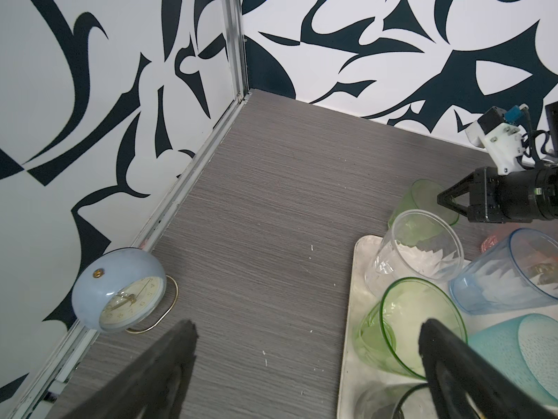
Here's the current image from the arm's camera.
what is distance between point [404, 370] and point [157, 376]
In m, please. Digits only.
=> 0.200
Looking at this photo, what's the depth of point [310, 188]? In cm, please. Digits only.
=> 45.6
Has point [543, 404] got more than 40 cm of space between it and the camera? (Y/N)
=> N
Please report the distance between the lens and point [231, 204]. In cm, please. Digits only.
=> 43.3
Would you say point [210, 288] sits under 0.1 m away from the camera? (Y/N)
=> N
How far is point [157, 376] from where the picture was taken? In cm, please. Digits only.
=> 7.9
